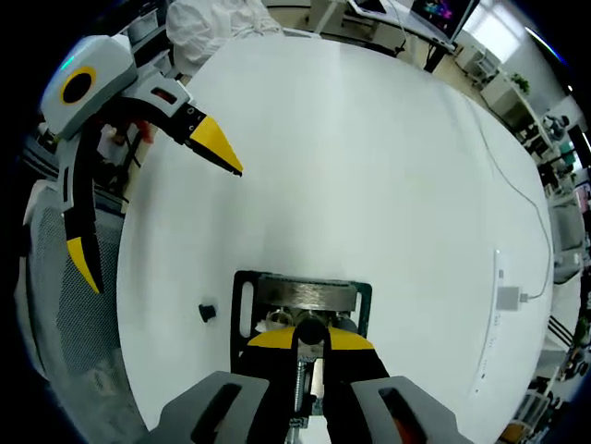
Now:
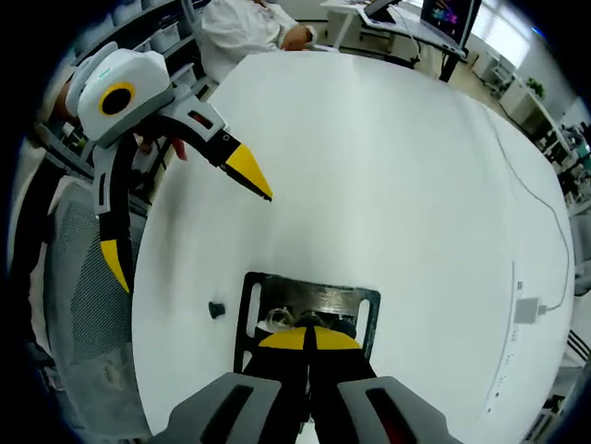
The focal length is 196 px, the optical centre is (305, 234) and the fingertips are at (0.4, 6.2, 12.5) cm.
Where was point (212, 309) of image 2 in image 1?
[203, 312]
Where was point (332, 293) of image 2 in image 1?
[329, 290]
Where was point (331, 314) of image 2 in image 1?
[329, 311]
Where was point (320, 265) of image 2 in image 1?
[310, 260]
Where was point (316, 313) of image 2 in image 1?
[313, 311]
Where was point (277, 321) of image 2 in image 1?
[274, 321]
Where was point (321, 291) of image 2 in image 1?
[317, 289]
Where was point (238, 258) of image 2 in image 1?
[223, 255]
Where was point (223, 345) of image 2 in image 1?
[217, 348]
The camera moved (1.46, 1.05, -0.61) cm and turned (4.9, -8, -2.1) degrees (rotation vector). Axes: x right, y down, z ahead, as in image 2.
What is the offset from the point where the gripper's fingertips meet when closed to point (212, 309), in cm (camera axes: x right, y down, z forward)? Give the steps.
In image 1: (203, 312)
Lens distortion: too large to triangulate
Depth by eye ~ 17.1 cm
Right of the camera ~ -9.3 cm
Down from the camera ~ 7.5 cm
Offset = (right, down, depth) - fingertips = (-9.3, 7.5, 17.1) - (0.4, 6.2, 12.5) = (-9.7, 1.3, 4.6) cm
If I closed now, would that point be between the fingertips? no
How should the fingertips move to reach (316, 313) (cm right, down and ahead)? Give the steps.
In image 1: (313, 311)
Lens distortion: small
Corrected for the turn = (313, 311) rotated by (-4.9, 8, 2.1) degrees = (338, 333)
Shift in x = 338 - 316 = 22 px
Pixels from centre = 338 - 305 = 33 px
Depth = (focal length * move right - pixels from centre * move ahead) / shift = (196 * 1.46 - 33 * (-0.61)) / 22 = (286.16 - (-20.13)) / 22 = 306.29 / 22 = 13.9 cm
Right of the camera ~ 0.8 cm
Down from the camera ~ 5.9 cm
Offset = (right, down, depth) - fingertips = (0.8, 5.9, 13.9) - (0.4, 6.2, 12.5) = (0.4, -0.3, 1.4) cm
If I closed now, would that point be between the fingertips? maybe
